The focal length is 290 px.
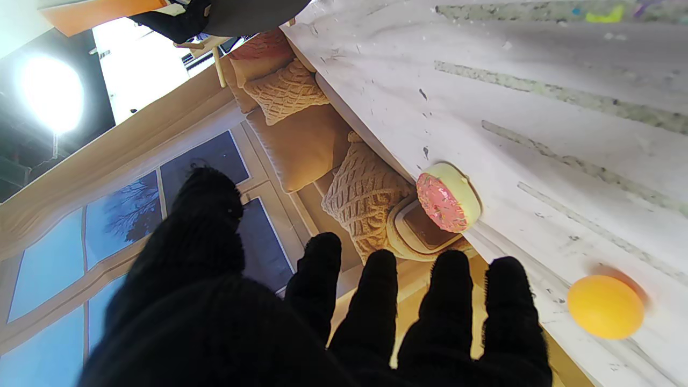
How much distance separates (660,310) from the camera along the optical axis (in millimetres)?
174

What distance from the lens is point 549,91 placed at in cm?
15.4

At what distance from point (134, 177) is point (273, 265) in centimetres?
53.0

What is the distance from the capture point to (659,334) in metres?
0.186

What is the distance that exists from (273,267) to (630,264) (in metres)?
0.490

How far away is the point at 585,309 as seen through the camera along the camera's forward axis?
0.189 metres

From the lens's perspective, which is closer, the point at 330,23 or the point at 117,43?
the point at 330,23

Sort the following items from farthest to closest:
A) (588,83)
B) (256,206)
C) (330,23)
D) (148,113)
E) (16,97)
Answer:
(16,97) → (148,113) → (256,206) → (330,23) → (588,83)

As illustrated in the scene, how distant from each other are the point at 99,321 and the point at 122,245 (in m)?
0.165

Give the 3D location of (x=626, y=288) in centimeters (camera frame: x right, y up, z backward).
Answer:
(17.7, -5.7, -17.9)

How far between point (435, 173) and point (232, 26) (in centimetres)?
26.6

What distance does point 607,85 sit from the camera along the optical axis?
0.127 meters

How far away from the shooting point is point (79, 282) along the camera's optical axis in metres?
0.634

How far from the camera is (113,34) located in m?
3.696

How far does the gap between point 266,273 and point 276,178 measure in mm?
221

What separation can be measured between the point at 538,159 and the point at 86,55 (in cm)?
477.5

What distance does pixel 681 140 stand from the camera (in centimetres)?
11.4

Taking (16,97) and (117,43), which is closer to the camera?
(16,97)

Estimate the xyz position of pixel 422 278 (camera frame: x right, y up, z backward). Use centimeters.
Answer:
(13.4, -13.6, -48.6)

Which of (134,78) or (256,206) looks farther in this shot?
(134,78)

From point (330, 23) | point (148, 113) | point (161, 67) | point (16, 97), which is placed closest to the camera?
point (330, 23)

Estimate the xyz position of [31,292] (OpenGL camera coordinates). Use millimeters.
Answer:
(-708, -218, -655)

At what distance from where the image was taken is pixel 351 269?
51.1 cm
